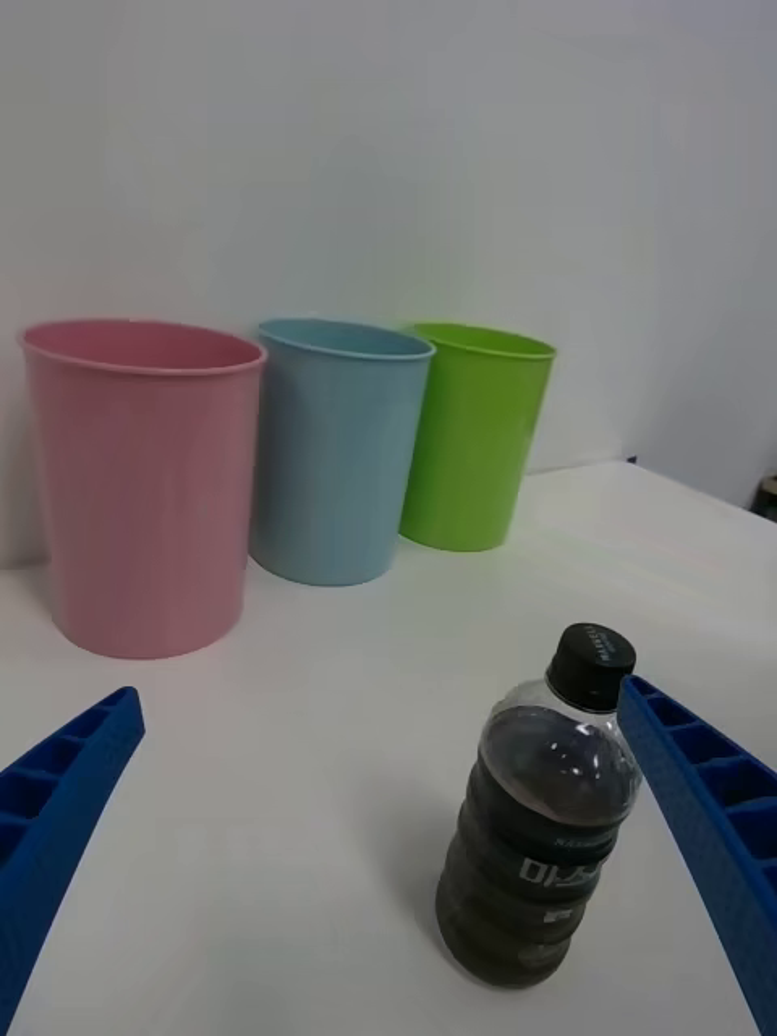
Exceeds 4 cm in width: the bottle located at 543,824? Reply YES or NO. Answer: YES
